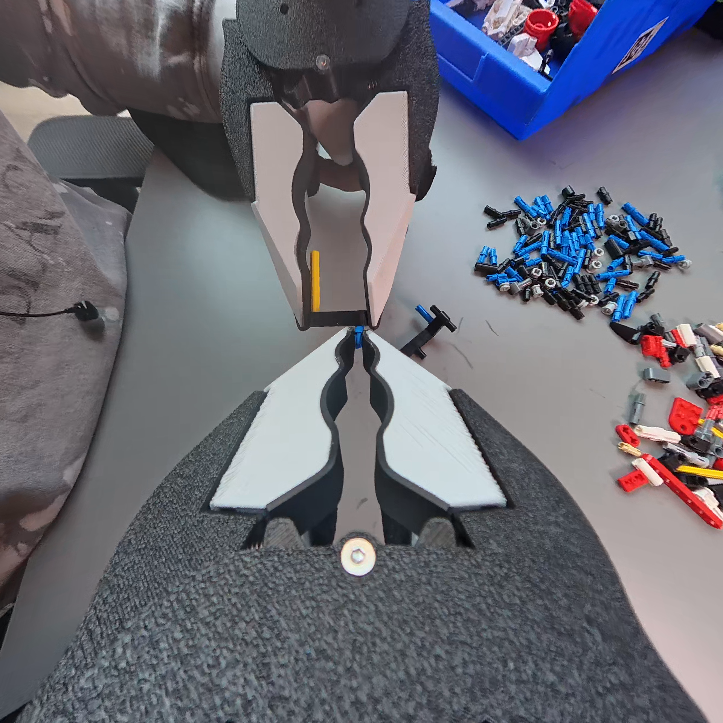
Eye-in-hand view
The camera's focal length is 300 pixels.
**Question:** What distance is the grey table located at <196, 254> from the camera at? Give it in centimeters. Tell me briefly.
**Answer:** 25.1 centimeters or so.

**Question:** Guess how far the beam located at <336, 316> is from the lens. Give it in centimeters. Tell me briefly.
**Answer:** Roughly 15.7 centimeters.

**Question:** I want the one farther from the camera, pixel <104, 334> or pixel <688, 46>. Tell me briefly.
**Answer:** Pixel <688, 46>, by depth.

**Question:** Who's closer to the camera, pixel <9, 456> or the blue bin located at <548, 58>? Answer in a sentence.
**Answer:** It's pixel <9, 456>.

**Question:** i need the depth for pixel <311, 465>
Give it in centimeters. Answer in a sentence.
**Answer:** Its depth is about 7.2 centimeters.

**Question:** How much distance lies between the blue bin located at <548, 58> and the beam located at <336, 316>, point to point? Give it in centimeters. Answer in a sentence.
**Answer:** I get 33.9 centimeters.

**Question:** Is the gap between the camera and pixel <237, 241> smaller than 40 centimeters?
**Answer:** Yes

